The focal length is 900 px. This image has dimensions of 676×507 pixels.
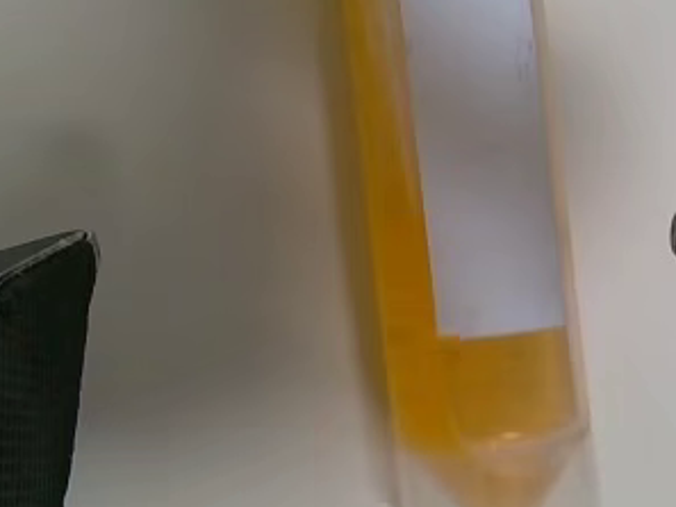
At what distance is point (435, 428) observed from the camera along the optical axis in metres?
0.13

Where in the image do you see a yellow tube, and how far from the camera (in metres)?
[463, 180], 0.124 metres

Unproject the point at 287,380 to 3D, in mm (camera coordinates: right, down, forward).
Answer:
(-7, 19, 132)

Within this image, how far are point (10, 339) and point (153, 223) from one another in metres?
0.05

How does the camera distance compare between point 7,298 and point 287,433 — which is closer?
point 7,298

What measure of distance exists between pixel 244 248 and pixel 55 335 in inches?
1.80

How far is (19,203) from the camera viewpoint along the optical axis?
0.397 ft

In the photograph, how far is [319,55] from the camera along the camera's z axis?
5.50 inches

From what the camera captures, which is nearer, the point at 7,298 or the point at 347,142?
the point at 7,298

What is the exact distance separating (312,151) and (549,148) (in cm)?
3.5

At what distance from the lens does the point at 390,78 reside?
0.12 metres

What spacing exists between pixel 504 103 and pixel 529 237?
0.02 m

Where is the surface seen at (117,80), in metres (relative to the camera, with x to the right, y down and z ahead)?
(-0.032, -0.025, 0.128)

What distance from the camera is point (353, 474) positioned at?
0.444 feet

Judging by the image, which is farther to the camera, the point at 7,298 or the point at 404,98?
the point at 404,98

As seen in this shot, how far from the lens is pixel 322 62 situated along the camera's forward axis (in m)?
0.14

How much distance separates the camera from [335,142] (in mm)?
139

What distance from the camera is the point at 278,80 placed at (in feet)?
0.45
